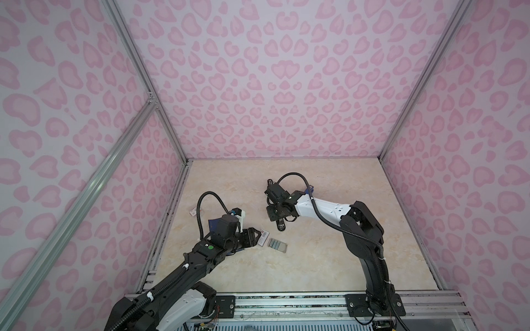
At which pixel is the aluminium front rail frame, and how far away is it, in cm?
(281, 307), 75.8 cm
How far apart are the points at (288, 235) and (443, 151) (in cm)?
73.4
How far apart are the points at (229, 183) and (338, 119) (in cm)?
66.3
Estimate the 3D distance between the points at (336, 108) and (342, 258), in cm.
69.9
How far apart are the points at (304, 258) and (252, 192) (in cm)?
41.4
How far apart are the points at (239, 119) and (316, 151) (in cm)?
49.2
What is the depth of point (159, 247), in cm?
91.3
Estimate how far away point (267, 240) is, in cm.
90.7
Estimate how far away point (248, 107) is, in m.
1.015
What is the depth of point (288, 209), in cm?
69.1
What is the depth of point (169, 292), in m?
0.462
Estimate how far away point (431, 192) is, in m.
0.910
